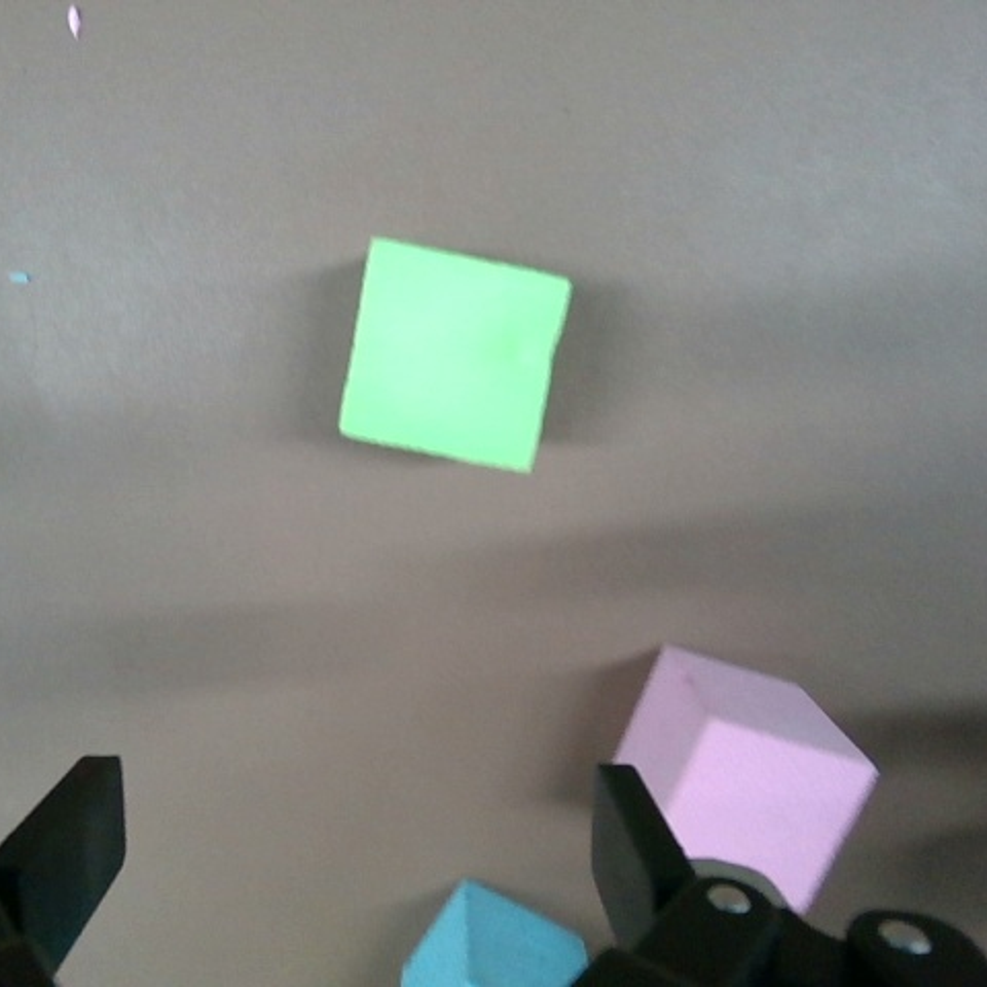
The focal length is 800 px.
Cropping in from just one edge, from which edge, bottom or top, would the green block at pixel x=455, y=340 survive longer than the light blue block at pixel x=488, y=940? bottom
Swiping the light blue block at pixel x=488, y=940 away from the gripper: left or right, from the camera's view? right
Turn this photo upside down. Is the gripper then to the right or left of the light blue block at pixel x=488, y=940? right
